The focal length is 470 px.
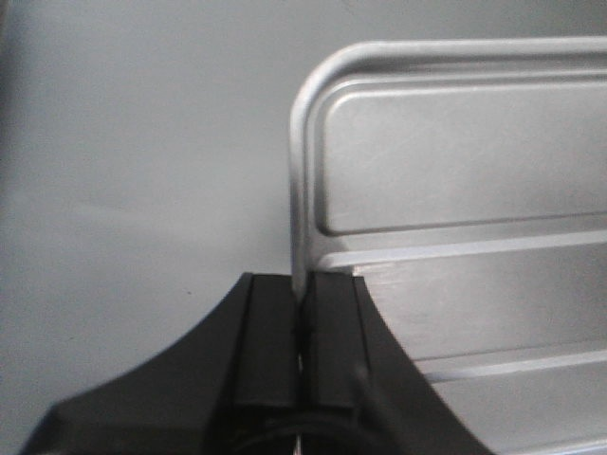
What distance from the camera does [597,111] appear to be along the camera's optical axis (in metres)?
0.129

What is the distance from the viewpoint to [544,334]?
14.6 centimetres

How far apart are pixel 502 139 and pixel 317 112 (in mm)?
52

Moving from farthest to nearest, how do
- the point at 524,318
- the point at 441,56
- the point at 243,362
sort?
the point at 524,318 → the point at 441,56 → the point at 243,362

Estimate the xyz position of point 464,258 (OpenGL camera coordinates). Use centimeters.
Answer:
(4.9, -1.5, -13.5)

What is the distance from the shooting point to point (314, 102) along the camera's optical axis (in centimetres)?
11.5

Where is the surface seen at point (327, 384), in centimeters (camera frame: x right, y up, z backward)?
(0.6, -3.0, -7.8)

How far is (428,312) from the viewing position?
140mm

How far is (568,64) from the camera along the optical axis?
123 mm

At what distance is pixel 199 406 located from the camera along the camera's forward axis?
6.3 cm

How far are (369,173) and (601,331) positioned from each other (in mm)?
97

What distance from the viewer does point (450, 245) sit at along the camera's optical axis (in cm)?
13.3

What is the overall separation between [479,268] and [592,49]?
0.064 m

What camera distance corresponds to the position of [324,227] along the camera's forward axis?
12.4 cm

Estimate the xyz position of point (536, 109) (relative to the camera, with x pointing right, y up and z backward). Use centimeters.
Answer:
(6.6, 2.6, -12.8)

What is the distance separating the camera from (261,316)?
9.8 centimetres

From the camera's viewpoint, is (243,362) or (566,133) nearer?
(243,362)

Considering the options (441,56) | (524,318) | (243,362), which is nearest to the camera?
(243,362)

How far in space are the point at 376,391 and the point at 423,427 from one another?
1.1 centimetres

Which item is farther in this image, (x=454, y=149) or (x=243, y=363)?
(x=454, y=149)

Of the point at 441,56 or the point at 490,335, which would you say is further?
the point at 490,335
